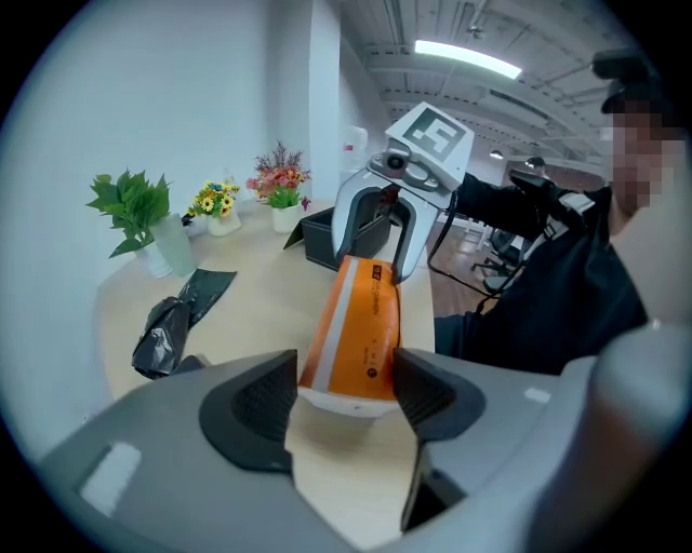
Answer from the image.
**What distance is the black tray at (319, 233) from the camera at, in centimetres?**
30.0 centimetres

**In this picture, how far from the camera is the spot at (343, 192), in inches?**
6.7 inches

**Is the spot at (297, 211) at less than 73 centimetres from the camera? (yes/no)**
Yes

